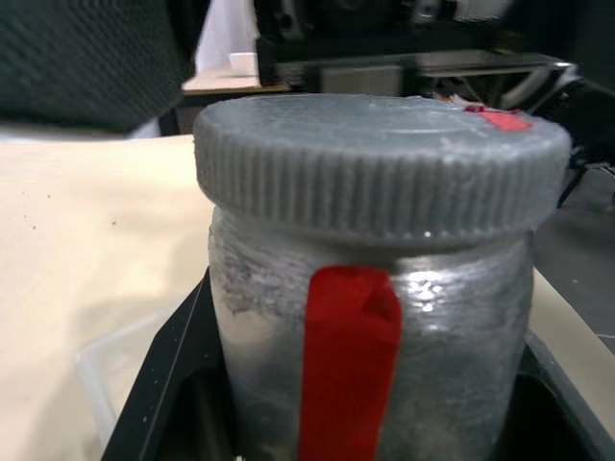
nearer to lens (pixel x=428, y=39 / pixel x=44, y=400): Pixel x=428, y=39
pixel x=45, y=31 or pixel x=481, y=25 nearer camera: Pixel x=45, y=31
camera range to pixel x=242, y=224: 5.8cm
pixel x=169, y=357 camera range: 6.2cm
